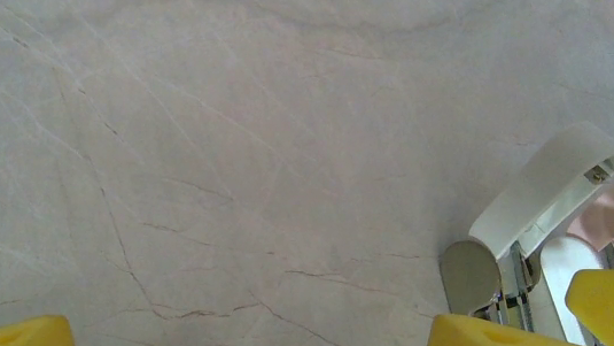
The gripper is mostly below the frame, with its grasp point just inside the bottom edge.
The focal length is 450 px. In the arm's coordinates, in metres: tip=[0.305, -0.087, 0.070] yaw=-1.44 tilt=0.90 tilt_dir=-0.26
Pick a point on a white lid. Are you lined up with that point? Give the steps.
White lid: at (568, 170)
Where the gripper would land if it went straight down: (174, 339)
Error right in the image ~ 0.120 m
Error up in the image ~ 0.053 m
Image right, in the arm's axes = (cos(yaw), sin(yaw)) = (cos(-1.44), sin(-1.44)) = (0.130, -0.991)
Image up, in the arm's axes = (-sin(yaw), cos(yaw)) = (0.991, 0.130)
Move = error right * image right + error up * image up = 0.120 * (0.130, -0.991) + 0.053 * (0.991, 0.130) = (0.068, -0.112) m
Target = tip + move = (0.305, -0.087) + (0.068, -0.112) = (0.373, -0.199) m
Length of the move = sqrt(0.068**2 + (-0.112)**2) = 0.131 m
Lined up (within 0.02 m)? 0.131 >= 0.02, so no
